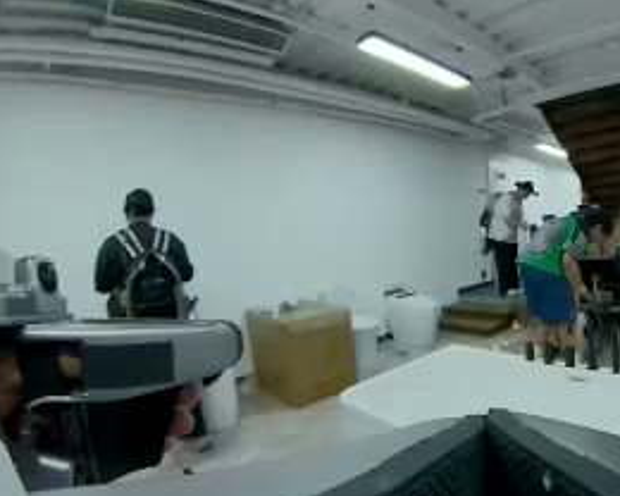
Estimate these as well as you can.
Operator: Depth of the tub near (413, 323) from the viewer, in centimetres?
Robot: about 362.6 centimetres
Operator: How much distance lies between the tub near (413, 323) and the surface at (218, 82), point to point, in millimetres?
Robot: about 2849 millimetres
